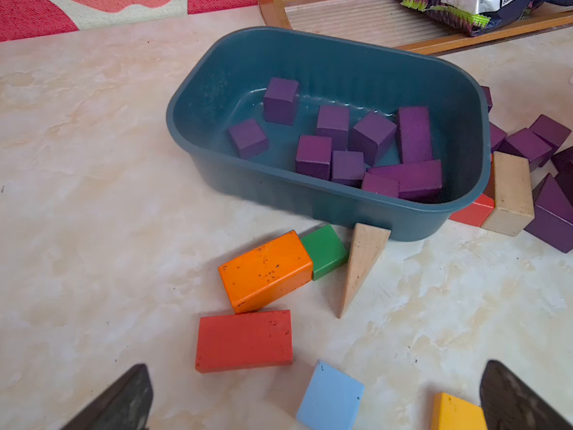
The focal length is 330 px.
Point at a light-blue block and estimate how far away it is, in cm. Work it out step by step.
Location: (328, 407)
Edges: (305, 393), (356, 413)
Size in the image = sqrt((356 - 305)**2 + (413 - 393)**2) = 55 px
Physical size ~ 2.9 cm
Distance = focal length * physical size / size in the image = 330 * 2.9 / 55 = 17.4 cm
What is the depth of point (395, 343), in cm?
22.2
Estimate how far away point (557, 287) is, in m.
0.248
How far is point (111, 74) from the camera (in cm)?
37.9
